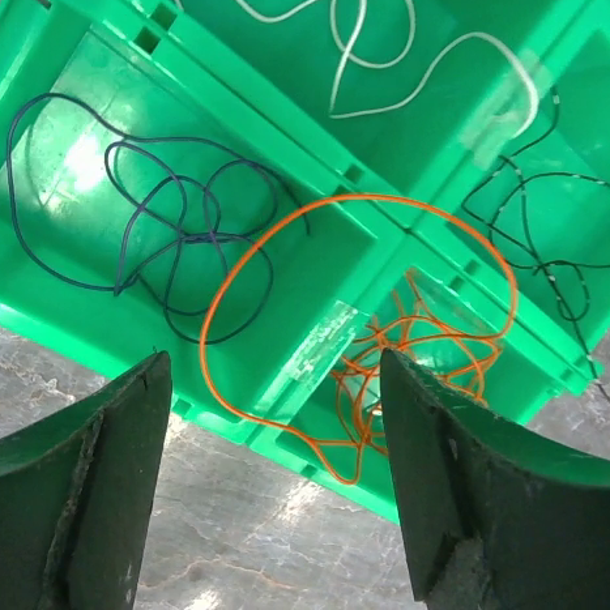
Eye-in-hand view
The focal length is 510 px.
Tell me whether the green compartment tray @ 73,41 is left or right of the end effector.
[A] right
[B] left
B
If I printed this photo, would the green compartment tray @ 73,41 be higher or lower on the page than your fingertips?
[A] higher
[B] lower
A
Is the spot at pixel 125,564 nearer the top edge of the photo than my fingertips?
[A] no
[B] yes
A
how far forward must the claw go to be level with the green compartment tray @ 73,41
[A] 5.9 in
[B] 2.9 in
A
